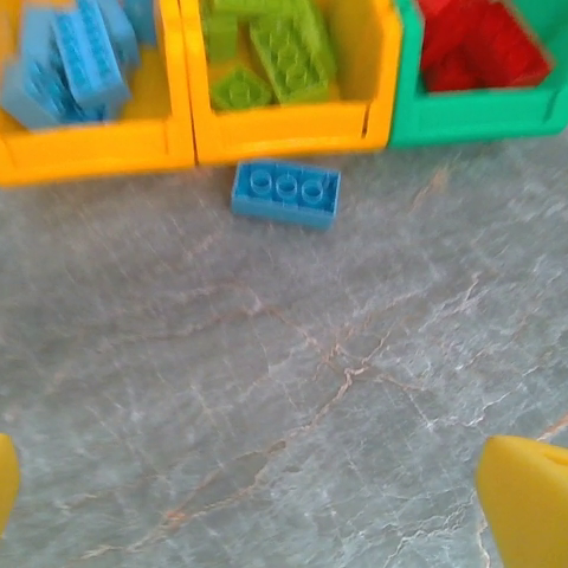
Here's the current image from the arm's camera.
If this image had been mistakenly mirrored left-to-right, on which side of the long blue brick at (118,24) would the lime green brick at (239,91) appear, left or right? left
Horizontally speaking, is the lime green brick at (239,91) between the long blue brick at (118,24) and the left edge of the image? no
